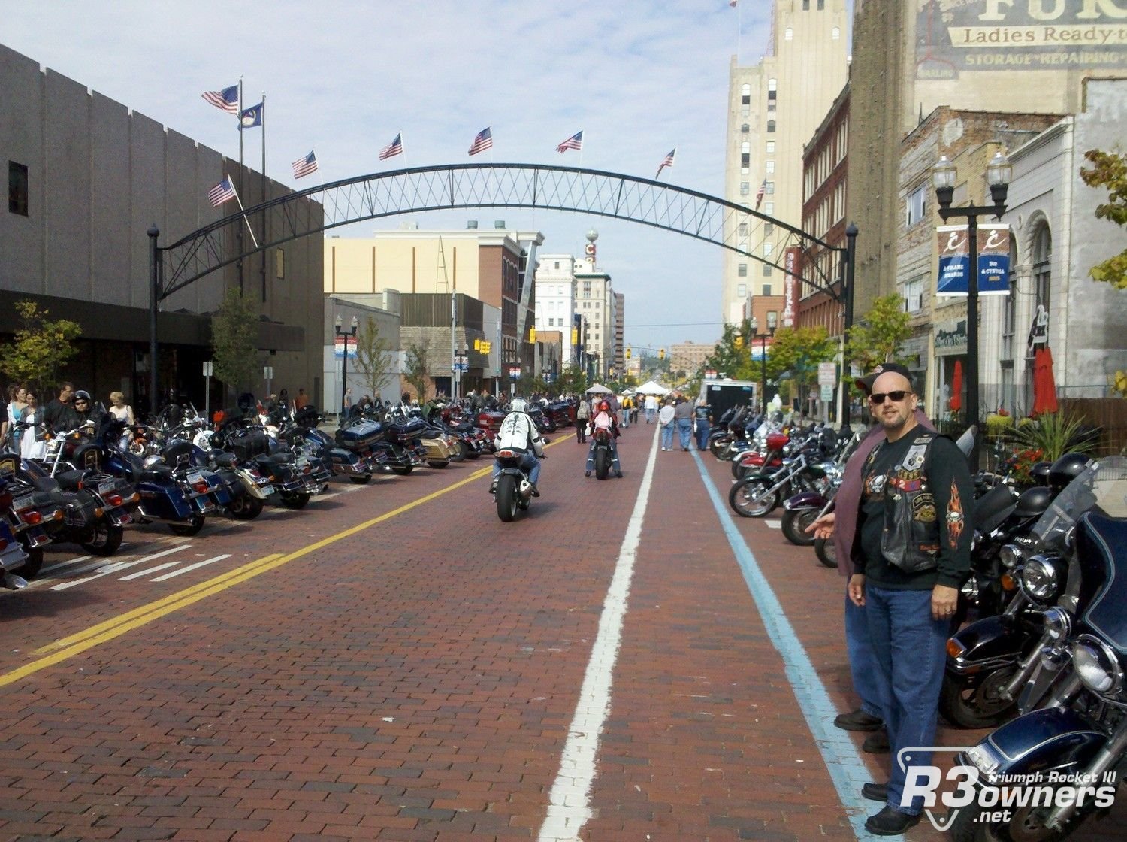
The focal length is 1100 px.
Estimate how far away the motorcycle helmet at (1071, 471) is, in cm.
672.3
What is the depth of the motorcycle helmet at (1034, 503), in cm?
681.2
